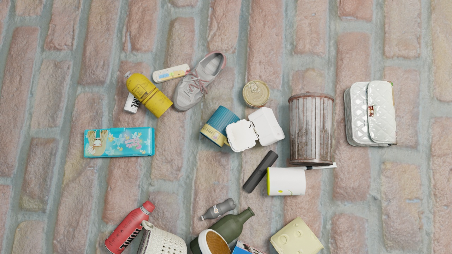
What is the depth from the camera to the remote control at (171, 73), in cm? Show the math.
Edges: (152, 78), (190, 68)
Physical span across the view ≈ 12.8 cm
Span in pixels = √((190 − 152)² + (78 − 68)²) = 39 px
Focal length ≈ 320 px
Distance = focal length × physical span ÷ span in pixels = 320 × 12.8 ÷ 39 = 105.0 cm
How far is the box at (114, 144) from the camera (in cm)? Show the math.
Edges: (83, 143), (154, 140)
Physical span across the view ≈ 22.8 cm
Span in pixels = √((154 − 83)² + (143 − 140)²) = 71 px
Distance = focal length × physical span ÷ span in pixels = 320 × 22.8 ÷ 71 = 102.8 cm
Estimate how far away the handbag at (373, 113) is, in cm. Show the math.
Edges: (371, 81), (371, 146)
Physical span across the view ≈ 19.5 cm
Span in pixels = 146 − 81 = 65 px
Distance = focal length × physical span ÷ span in pixels = 320 × 19.5 ÷ 65 = 96.0 cm
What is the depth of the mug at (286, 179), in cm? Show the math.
Edges: (266, 181), (305, 181)
Physical span across the view ≈ 11.5 cm
Span in pixels = 305 − 266 = 39 px
Distance = focal length × physical span ÷ span in pixels = 320 × 11.5 ÷ 39 = 94.4 cm
